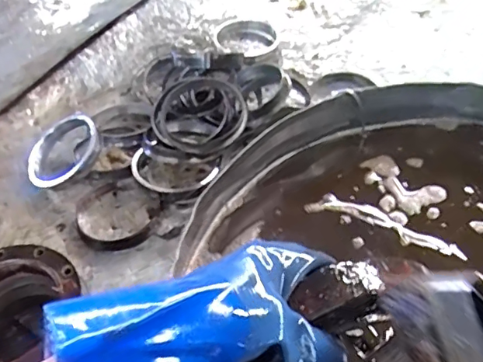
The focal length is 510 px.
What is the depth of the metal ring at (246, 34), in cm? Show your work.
Edge pixels: (213, 37), (278, 41)
Real span ≈ 17.6 cm
Apparent span = sqrt((278 - 213)^2 + (41 - 37)^2) = 65 px
Distance = focal length * real span / apparent span = 510 * 17.6 / 65 = 138.1 cm
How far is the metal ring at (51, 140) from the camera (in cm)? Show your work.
Edge pixels: (27, 168), (100, 139)
Real span ≈ 16.7 cm
Apparent span = sqrt((100 - 27)^2 + (168 - 139)^2) = 79 px
Distance = focal length * real span / apparent span = 510 * 16.7 / 79 = 107.8 cm
